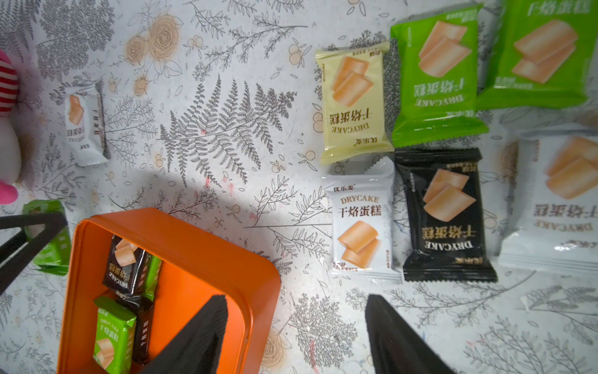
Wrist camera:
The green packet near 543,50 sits 19.4 cm from the gripper's fingertips.
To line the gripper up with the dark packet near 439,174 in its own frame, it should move 9.6 cm right and 3.2 cm up.
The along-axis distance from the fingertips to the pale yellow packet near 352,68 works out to 11.2 cm.
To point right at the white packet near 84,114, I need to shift 24.3 cm left and 5.0 cm up.
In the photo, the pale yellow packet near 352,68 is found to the right of the gripper.
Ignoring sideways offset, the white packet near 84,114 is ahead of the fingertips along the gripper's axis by 18.2 cm.
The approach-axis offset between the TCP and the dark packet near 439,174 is 6.8 cm.
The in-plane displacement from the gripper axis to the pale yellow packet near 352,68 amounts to 4.0 cm right and 9.2 cm up.
